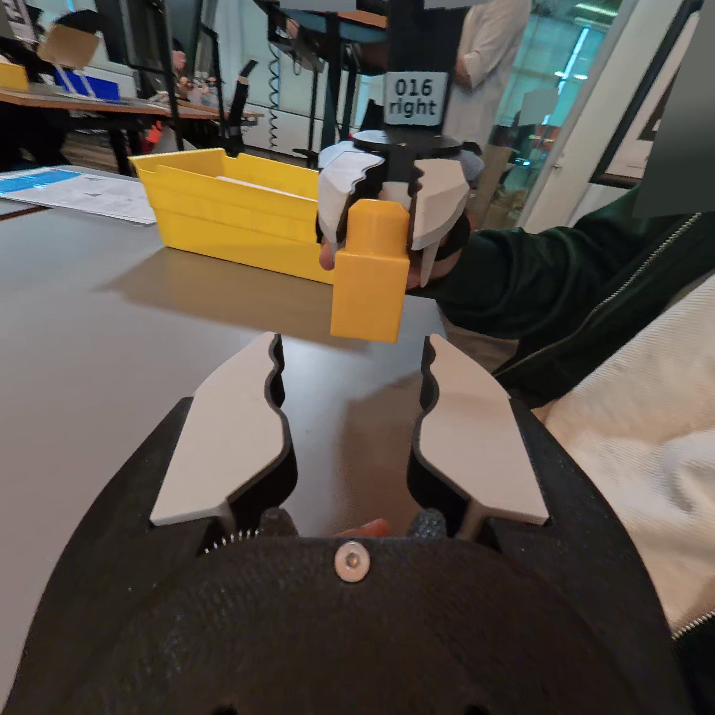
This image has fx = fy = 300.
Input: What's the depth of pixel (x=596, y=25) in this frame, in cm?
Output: Somewhere near 325.0 centimetres.
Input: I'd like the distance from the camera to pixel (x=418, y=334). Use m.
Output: 0.355 metres or so.
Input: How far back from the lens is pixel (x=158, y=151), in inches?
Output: The camera is 105.2 inches from pixel (x=158, y=151).
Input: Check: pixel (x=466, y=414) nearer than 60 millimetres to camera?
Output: No
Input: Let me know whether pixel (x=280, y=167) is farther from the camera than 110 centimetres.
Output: No
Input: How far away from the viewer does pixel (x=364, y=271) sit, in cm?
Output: Pixel (x=364, y=271) sits about 12.3 centimetres away.
